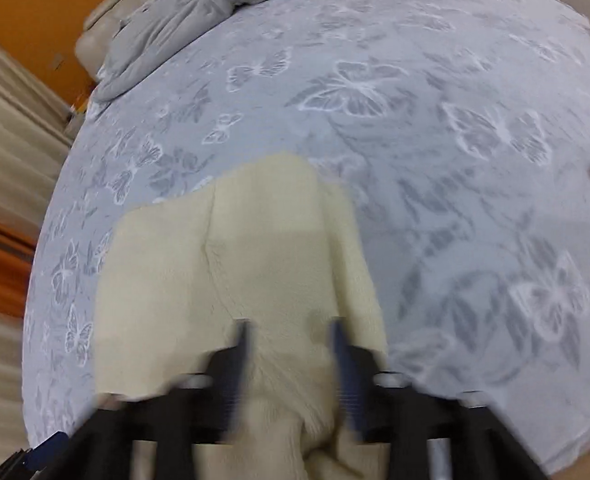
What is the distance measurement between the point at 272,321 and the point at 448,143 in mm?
217

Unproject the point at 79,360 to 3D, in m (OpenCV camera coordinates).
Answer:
(-0.328, 0.177, 0.307)

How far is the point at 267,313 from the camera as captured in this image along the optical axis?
166 millimetres

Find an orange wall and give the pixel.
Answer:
(36,10)

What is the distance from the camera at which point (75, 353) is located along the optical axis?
0.32 metres

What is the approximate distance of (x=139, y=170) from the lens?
438mm

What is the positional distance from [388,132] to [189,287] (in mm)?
228

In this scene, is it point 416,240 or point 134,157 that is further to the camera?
point 134,157

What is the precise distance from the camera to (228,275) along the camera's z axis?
189 mm

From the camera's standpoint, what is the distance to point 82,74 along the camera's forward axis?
1332 mm

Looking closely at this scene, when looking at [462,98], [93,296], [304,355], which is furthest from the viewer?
[93,296]

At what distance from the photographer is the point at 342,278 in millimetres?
165

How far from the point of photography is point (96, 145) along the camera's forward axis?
662 mm

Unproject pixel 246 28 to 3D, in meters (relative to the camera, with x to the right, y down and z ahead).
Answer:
(-0.123, -0.563, 0.586)

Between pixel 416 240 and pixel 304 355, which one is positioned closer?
pixel 304 355

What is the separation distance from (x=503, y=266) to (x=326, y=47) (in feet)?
1.32

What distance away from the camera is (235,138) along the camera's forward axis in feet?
1.14

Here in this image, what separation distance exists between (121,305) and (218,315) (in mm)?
107
